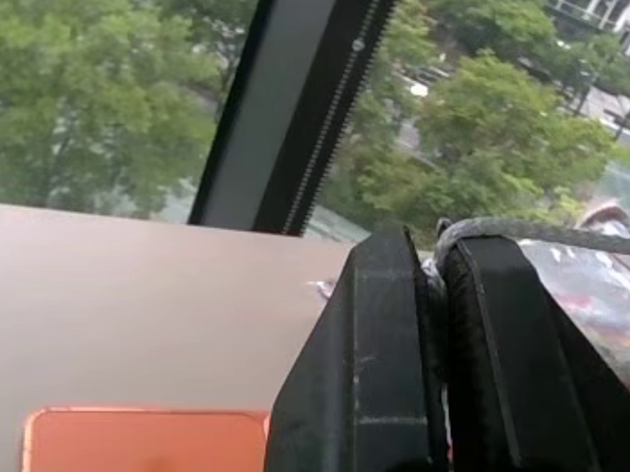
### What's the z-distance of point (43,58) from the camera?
947 millimetres.

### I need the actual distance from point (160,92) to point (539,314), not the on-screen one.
998 millimetres.

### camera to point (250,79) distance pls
1056 millimetres.

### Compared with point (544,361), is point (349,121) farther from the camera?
Yes.

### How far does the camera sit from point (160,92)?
1017 millimetres.

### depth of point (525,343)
69 millimetres.

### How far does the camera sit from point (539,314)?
73 millimetres.

